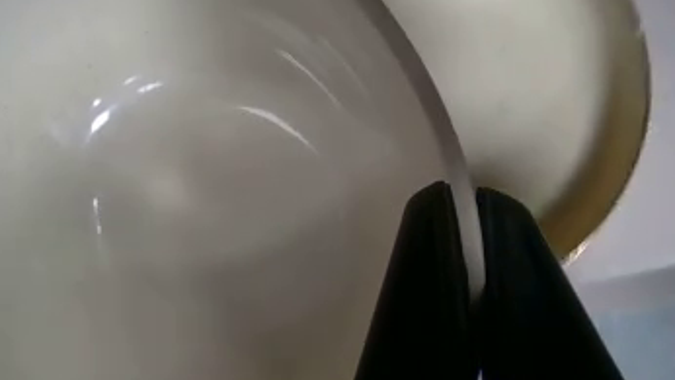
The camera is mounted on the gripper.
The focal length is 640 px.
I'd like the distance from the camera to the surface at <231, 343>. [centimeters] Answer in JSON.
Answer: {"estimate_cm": 17.9}
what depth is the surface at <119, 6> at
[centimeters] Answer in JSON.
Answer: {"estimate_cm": 15.9}
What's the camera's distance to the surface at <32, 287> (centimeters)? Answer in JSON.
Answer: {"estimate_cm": 17.9}
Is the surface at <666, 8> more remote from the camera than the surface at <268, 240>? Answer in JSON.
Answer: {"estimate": true}
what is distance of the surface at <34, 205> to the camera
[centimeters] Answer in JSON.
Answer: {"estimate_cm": 17.9}
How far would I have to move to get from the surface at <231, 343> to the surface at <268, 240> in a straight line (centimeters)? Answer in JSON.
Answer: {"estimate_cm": 3.1}
